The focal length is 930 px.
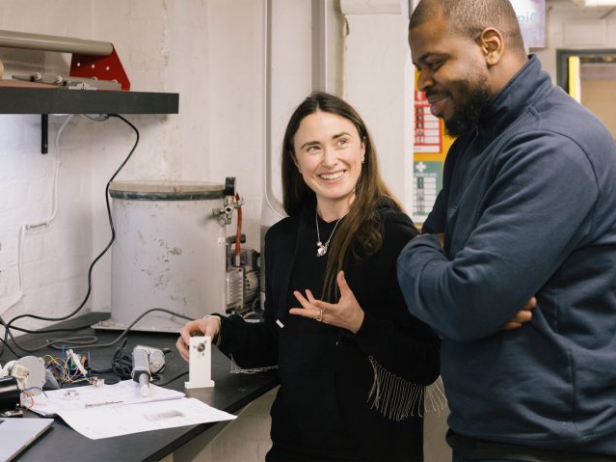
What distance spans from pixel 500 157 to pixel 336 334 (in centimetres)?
76

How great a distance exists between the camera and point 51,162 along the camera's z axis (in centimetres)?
306

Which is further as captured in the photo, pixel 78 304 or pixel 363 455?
pixel 78 304

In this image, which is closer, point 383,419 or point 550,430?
point 550,430

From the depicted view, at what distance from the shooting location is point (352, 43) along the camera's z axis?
3.16 m

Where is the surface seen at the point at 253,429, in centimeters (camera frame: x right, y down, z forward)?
(-19, 70, 329)

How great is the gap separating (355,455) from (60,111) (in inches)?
46.2

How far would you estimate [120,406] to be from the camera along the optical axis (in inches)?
84.9

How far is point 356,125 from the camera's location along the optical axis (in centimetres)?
235

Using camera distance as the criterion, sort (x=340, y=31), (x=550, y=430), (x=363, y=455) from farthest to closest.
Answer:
(x=340, y=31) → (x=363, y=455) → (x=550, y=430)

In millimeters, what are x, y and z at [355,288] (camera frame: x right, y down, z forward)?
(114, 139, 2246)

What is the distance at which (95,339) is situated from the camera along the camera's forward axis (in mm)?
2843

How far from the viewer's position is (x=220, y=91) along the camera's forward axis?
3516 mm

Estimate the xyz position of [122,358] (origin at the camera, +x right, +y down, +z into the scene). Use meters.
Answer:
(-0.51, 0.35, 2.52)

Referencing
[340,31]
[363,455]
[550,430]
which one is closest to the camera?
[550,430]

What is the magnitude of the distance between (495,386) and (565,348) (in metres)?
0.14

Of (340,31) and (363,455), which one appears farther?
(340,31)

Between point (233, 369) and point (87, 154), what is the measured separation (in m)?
1.18

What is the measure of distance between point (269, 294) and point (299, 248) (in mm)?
168

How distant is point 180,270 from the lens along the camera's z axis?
9.49ft

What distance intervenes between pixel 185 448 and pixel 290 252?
572mm

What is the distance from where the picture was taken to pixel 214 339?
94.4 inches

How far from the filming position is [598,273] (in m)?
1.60
